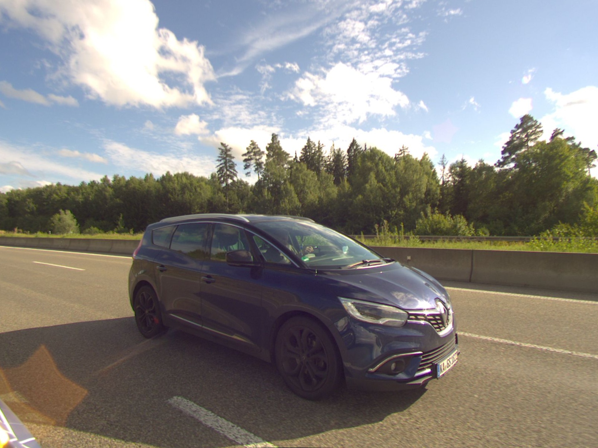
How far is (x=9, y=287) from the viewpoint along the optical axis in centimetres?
950

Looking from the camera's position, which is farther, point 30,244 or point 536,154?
point 536,154

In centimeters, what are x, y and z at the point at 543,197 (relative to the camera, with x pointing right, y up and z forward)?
(3257, 345, 5020)

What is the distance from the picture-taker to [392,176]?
6100 cm

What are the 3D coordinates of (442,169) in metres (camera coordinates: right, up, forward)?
(24.07, 8.89, 62.97)

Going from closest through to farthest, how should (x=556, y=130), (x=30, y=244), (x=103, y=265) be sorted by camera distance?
1. (x=103, y=265)
2. (x=30, y=244)
3. (x=556, y=130)

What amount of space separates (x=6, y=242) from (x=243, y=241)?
44.1 meters

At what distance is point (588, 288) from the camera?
7983 mm

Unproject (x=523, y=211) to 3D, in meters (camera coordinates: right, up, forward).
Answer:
(30.16, 1.61, 50.61)

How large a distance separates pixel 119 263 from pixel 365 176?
55694mm

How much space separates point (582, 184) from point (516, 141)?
1278 centimetres

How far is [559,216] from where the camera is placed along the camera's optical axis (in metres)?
47.6

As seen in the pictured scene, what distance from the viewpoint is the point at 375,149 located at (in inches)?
2699

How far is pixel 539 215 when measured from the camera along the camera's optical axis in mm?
48880

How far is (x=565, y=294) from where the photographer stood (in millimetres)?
7712

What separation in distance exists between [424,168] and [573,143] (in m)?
20.2

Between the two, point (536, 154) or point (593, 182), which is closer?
point (593, 182)

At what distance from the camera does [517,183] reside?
2047 inches

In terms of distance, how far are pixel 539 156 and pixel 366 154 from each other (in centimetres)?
2705

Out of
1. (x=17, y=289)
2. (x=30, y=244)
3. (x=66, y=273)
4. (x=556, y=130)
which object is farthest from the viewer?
(x=556, y=130)

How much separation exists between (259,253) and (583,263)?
284 inches

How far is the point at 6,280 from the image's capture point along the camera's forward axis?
11.0 m
